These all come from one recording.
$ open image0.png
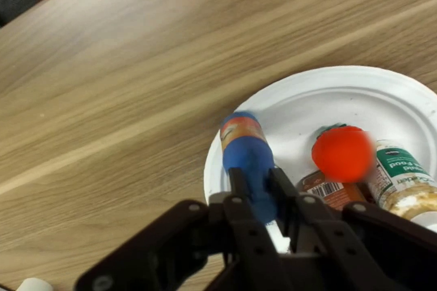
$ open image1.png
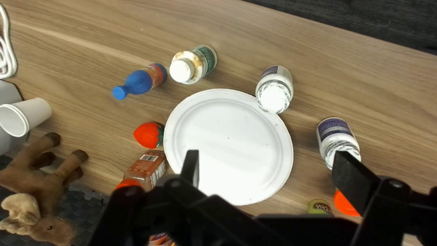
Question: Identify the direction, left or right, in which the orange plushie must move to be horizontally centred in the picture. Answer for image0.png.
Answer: Left

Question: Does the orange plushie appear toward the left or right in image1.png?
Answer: Left

